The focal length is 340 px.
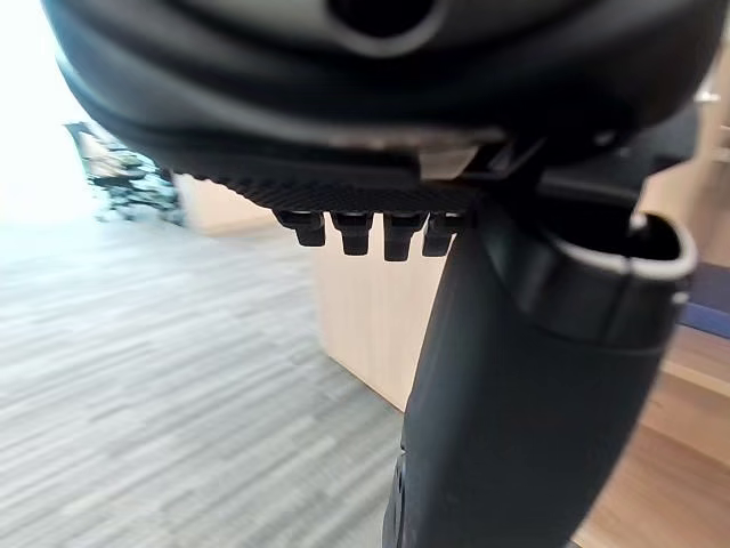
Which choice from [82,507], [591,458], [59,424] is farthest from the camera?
[59,424]

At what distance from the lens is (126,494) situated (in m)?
0.797

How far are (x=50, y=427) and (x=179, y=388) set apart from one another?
34.0 centimetres

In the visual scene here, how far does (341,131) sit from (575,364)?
0.046m

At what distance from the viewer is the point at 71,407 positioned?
1.053 m

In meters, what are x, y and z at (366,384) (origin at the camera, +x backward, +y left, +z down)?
(-1.112, 0.043, 0.302)

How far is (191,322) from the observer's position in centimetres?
149.6

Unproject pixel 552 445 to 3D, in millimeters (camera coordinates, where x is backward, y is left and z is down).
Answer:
(-69, -35, 31)

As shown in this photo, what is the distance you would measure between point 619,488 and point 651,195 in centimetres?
67.2

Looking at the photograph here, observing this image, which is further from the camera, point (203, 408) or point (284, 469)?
point (203, 408)

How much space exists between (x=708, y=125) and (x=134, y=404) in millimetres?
1406

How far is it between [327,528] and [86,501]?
1.892 ft

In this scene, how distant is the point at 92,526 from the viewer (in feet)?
2.398

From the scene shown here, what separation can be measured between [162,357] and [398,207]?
4.846 ft

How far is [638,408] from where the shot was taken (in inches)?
2.45

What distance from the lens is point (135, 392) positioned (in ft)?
3.641

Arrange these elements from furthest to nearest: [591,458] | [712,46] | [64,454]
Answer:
[64,454] > [591,458] > [712,46]

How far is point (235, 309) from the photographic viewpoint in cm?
159.0

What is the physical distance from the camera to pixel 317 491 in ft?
2.616

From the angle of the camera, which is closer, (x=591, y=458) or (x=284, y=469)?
(x=591, y=458)

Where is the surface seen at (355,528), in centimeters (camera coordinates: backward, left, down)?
(-72.4, 5.2, 50.1)

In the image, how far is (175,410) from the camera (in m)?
1.035
